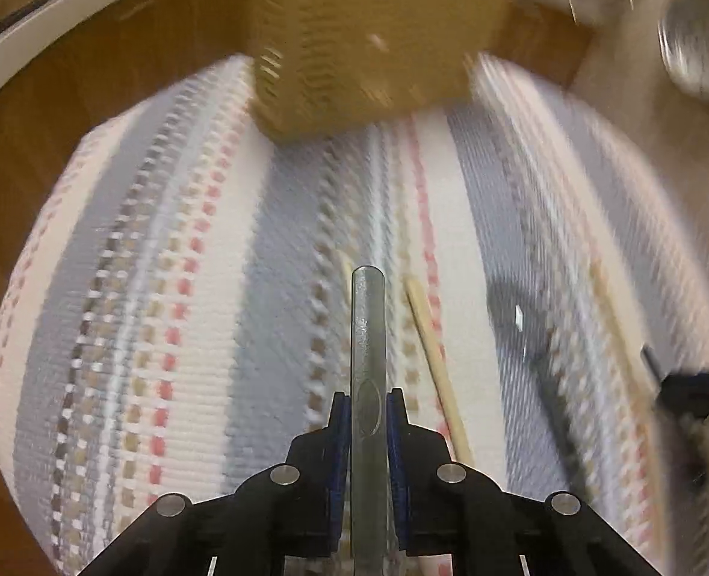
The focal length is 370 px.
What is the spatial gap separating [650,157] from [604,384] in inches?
29.61

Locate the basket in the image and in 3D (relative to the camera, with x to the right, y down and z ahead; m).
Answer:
(376, 28), at (0.012, -0.163, 0.190)

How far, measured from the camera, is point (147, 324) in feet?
0.542

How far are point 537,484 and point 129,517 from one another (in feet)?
0.616

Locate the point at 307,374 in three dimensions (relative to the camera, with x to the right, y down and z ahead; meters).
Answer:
(-0.021, 0.039, 0.162)

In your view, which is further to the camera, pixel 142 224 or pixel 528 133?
pixel 528 133

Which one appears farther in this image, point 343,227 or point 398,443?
point 343,227

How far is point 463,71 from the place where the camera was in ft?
0.851

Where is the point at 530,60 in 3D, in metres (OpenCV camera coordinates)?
(0.459, -0.621, 0.770)

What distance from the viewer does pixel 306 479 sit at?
7.6 cm

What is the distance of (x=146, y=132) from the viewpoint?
0.242m

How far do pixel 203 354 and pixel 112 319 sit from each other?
5.9 cm

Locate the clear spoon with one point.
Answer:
(368,455)

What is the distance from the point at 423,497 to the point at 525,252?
17.8 cm

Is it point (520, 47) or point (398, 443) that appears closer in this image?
point (398, 443)

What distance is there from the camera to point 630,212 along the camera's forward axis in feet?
0.810

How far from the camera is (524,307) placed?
0.188 metres

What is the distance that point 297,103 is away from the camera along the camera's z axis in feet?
0.719

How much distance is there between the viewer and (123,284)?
0.574 feet
